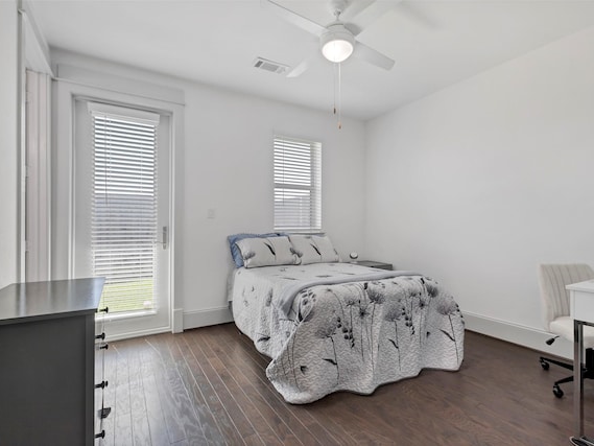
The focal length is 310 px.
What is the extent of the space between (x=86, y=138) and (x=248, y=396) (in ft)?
8.76

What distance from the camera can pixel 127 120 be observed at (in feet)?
9.79

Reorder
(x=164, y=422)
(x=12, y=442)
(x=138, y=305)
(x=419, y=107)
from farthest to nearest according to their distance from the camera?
(x=419, y=107) → (x=138, y=305) → (x=164, y=422) → (x=12, y=442)

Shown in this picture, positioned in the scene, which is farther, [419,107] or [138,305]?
[419,107]

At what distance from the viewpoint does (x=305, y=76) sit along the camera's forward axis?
313 centimetres

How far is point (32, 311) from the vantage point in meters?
1.04

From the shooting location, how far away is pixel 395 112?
13.4 ft

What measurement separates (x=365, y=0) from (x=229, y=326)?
3.12 metres

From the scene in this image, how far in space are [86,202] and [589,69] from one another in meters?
4.39

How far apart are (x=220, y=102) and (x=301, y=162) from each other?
1.23 m

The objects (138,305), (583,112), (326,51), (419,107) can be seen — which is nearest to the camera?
(326,51)

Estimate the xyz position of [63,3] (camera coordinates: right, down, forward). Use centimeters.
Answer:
(-161, -151, 208)

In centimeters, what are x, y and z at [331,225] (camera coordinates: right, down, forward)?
(47, 3, 424)

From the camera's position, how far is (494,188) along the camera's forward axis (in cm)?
301

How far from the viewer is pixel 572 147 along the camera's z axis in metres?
2.52

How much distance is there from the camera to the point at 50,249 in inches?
101

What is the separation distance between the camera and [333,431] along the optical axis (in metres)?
1.63

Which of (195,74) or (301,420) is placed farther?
(195,74)

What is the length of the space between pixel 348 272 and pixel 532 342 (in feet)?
5.63

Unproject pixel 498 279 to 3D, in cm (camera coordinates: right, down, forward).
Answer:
(195, 55, 299)

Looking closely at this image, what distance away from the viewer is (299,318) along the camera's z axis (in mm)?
2010

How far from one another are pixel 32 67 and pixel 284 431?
10.7 feet

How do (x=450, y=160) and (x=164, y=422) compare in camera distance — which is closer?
(x=164, y=422)
